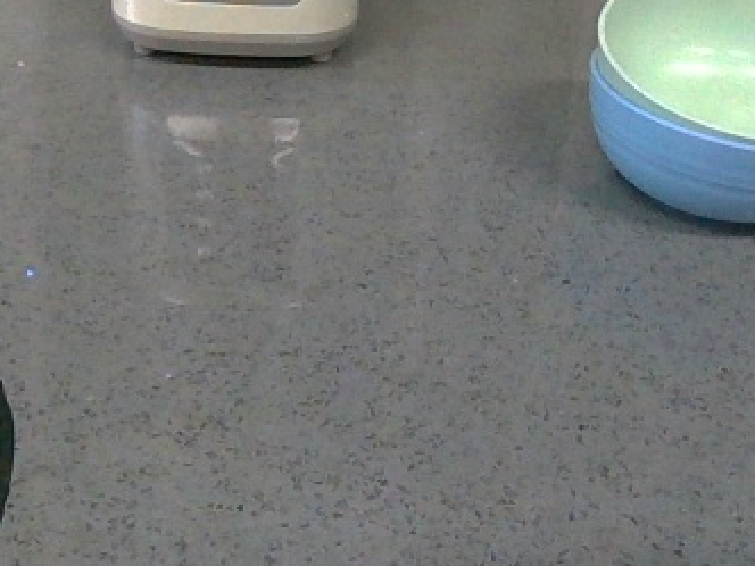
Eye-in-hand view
From the end effector fingertips to the blue bowl at (715,176) it is 32.8 cm.
